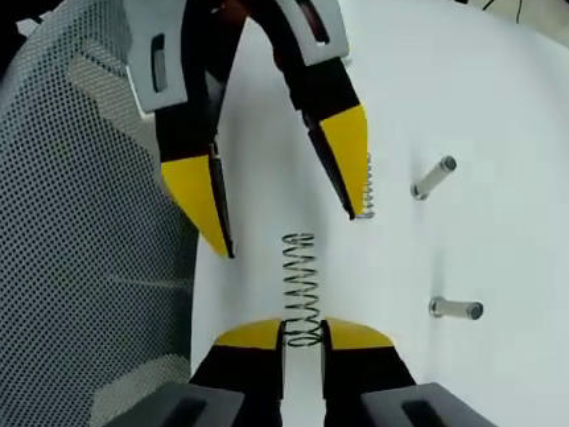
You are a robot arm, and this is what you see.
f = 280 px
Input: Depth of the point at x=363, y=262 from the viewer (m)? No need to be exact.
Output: Roughly 0.20m.
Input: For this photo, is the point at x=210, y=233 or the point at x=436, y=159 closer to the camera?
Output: The point at x=210, y=233.
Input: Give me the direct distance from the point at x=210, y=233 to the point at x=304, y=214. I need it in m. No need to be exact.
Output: Roughly 0.11m.
